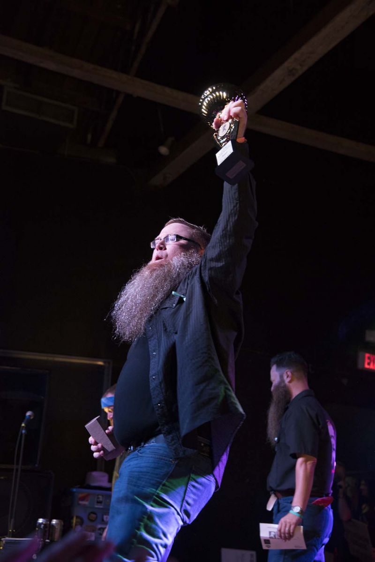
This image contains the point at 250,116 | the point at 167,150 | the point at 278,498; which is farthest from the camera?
the point at 167,150

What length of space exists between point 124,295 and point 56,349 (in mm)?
4182

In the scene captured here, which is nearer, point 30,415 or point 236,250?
point 236,250

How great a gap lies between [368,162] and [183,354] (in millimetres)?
5560

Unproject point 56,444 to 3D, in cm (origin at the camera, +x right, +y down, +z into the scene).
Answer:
(-149, 185, 634)

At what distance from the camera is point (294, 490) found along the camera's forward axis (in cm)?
385

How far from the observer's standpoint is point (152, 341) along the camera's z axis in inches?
79.6

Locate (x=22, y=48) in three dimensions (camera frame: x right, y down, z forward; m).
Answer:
(-1.52, -2.15, 5.16)

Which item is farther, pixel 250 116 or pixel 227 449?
pixel 250 116

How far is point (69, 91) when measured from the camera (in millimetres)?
6703

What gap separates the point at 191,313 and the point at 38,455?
458 centimetres

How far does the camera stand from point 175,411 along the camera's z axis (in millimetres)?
1813

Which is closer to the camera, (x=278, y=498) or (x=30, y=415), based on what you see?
(x=278, y=498)

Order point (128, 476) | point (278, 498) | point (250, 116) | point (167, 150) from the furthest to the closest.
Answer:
point (167, 150)
point (250, 116)
point (278, 498)
point (128, 476)

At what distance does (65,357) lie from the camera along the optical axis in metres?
6.50

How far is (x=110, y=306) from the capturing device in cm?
670

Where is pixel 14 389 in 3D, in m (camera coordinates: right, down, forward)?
(-1.89, 1.19, 6.11)

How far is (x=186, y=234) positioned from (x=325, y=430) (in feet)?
6.92

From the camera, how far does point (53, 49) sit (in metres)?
6.08

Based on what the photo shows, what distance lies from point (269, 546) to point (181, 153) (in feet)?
14.2

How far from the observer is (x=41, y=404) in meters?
6.12

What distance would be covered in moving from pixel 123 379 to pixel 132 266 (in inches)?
187

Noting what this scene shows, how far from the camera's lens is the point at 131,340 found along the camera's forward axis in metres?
2.44
